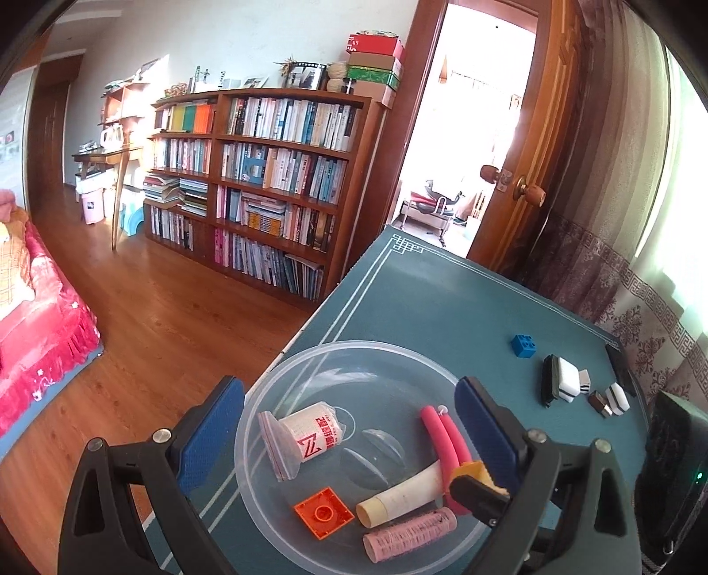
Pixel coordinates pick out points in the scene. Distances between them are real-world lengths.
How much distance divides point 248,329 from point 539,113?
4.499ft

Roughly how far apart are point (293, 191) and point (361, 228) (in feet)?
1.262

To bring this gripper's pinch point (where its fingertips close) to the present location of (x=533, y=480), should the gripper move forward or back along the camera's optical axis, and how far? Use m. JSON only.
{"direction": "back", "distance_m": 0.083}

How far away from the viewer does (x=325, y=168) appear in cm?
109.6

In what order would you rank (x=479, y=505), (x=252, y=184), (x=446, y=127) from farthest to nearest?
(x=446, y=127) → (x=252, y=184) → (x=479, y=505)

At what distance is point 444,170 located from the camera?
104.43 inches

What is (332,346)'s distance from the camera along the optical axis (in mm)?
254

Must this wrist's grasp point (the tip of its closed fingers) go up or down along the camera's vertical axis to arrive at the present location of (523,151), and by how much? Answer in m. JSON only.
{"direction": "up", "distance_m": 0.374}

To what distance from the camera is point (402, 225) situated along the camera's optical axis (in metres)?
2.965

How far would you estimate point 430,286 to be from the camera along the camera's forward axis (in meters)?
0.455

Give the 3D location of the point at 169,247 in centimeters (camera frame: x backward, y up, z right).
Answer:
(-161.1, 39.5, -128.4)

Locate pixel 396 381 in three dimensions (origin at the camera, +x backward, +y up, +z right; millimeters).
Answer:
(-270, -82, 49)

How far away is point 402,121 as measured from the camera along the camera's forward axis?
1.006 meters

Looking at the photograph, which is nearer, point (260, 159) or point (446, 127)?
point (260, 159)

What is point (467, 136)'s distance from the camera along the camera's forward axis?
2454 mm

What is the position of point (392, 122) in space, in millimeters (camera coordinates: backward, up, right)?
(-1023, 817, 196)

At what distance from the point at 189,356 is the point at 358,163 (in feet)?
3.554

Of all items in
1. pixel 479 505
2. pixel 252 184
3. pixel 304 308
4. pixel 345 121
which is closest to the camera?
pixel 479 505

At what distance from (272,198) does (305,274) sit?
1.418 ft

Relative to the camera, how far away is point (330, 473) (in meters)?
0.187

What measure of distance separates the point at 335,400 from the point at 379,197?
1.168 metres

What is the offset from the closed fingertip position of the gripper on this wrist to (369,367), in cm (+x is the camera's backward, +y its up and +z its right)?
(-13.9, -3.1, 2.1)

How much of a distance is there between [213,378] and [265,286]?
2.174 ft

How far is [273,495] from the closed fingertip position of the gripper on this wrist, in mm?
125

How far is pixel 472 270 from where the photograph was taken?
0.554 meters

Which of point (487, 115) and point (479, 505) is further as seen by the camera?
point (487, 115)

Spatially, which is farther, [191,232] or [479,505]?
[191,232]
